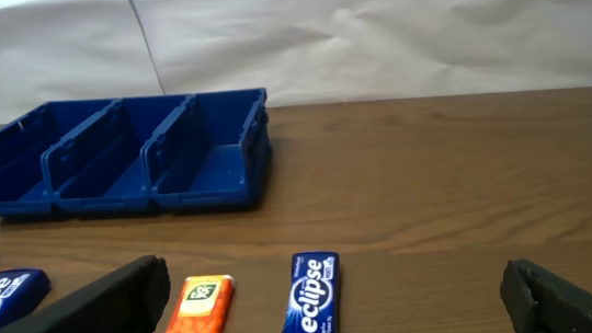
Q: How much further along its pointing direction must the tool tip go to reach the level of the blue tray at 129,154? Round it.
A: About 13 inches.
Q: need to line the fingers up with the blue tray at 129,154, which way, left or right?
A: For the blue tray at 129,154, it's left.
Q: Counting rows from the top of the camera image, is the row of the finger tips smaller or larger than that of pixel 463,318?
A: The row number is smaller for the finger tips.
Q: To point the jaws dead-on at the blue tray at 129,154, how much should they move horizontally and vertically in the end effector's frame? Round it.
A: The gripper should go 11 inches to the left and 6 inches down.
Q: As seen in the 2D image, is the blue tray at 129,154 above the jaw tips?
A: Yes.
